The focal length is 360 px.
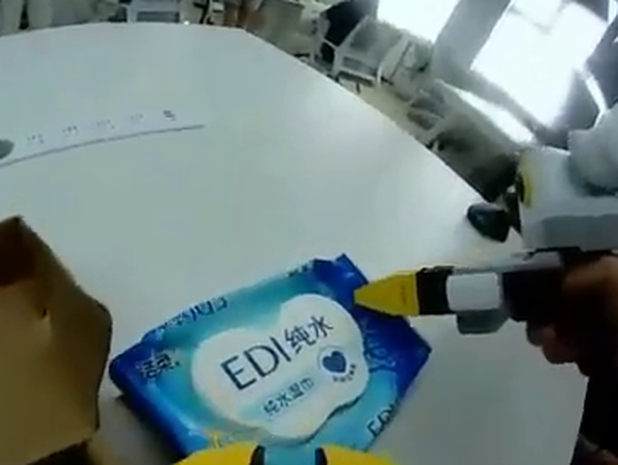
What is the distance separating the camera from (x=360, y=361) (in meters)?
0.201

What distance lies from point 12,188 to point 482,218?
1.952 feet

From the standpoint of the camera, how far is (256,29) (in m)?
2.752

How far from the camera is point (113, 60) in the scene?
49.3cm

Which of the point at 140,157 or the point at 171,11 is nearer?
the point at 140,157

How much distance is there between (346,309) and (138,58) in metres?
0.566

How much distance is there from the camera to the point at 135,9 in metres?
1.765

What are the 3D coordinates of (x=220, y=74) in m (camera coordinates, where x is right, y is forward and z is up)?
(-0.149, 0.572, 0.281)

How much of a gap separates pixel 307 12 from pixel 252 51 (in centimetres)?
293.2

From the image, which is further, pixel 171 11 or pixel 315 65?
pixel 315 65

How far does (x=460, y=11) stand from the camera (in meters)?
3.385

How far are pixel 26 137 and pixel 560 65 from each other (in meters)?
4.448

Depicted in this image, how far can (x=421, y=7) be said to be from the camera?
11.843ft

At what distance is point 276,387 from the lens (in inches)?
6.64

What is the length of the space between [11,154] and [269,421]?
1.137 feet

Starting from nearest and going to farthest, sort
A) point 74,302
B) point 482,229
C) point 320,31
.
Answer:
point 74,302, point 482,229, point 320,31

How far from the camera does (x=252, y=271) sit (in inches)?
10.71

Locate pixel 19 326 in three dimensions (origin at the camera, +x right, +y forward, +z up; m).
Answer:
(-0.136, 0.124, -0.039)

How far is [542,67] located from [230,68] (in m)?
4.023

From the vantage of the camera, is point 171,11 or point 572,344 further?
point 171,11

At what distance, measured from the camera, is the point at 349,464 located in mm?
87

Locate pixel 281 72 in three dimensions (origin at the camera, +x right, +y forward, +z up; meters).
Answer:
(-0.053, 0.700, 0.338)

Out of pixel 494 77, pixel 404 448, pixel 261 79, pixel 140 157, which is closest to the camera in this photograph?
pixel 404 448
